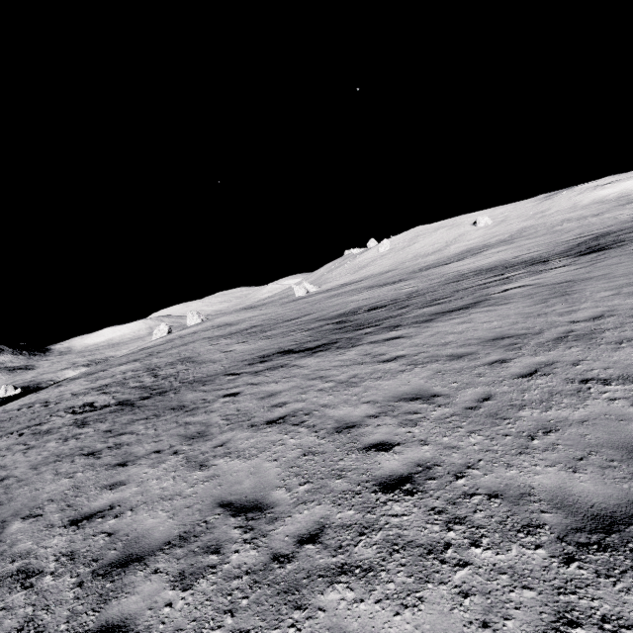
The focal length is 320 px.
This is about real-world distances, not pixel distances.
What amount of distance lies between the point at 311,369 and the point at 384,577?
28.6ft

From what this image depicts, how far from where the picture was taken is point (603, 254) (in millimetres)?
18188

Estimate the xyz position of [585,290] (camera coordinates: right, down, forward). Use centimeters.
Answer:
(1000, -98, 1179)

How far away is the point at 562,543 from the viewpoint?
9.93 feet

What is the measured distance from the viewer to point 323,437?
21.0ft

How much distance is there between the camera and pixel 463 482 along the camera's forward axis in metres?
4.15

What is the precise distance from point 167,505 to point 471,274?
2801 cm

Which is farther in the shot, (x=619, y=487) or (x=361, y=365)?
(x=361, y=365)

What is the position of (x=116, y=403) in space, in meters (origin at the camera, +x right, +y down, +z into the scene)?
(-9.94, 4.30, 15.71)

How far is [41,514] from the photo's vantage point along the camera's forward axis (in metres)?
6.46

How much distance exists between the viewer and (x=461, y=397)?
6.45 meters

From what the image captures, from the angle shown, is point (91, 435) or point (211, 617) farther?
point (91, 435)

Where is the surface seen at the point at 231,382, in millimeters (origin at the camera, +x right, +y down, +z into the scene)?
(-3574, 2779, 13375)

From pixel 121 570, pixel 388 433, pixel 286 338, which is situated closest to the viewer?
pixel 121 570

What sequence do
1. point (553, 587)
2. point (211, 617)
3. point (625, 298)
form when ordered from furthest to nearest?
1. point (625, 298)
2. point (211, 617)
3. point (553, 587)

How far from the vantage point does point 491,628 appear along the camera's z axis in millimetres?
2531

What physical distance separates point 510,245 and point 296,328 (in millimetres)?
34289

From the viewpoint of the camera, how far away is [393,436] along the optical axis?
5711mm

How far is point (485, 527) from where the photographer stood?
3420mm

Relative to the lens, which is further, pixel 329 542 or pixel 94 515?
pixel 94 515

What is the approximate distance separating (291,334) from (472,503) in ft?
62.9

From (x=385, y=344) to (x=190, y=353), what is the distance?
21.5m

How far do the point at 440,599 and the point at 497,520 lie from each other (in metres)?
1.10
